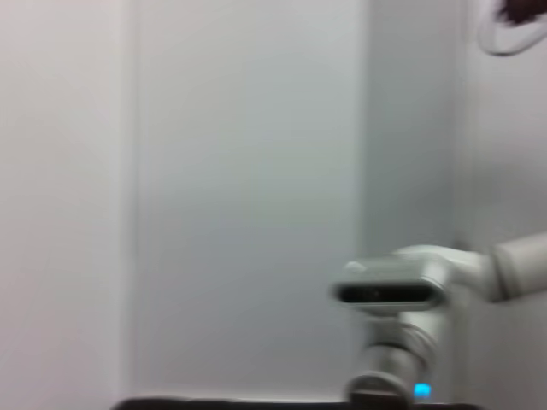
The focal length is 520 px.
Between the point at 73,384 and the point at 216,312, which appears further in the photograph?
the point at 216,312

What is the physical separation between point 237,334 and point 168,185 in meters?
0.277

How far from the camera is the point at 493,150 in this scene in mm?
864

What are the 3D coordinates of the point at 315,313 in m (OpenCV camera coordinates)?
(0.081, 0.180, 0.877)

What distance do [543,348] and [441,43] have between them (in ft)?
1.966

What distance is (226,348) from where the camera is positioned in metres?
0.888

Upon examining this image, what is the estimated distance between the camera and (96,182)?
2.374 feet

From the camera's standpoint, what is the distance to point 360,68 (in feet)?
2.753

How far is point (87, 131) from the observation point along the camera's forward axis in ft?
2.314

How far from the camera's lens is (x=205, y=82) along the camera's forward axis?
2.779 ft

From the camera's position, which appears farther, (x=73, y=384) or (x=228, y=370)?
(x=228, y=370)

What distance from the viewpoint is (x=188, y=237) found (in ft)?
2.855

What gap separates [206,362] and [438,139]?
539mm

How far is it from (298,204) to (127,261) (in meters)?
0.287

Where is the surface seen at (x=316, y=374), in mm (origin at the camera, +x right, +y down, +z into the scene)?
(83, 284, 886)

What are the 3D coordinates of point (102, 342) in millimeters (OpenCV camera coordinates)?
(-234, 192, 747)

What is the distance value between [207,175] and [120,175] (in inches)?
5.69

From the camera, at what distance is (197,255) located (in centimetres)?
87.3

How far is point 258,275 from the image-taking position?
0.874 meters

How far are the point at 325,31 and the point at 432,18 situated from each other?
0.174m
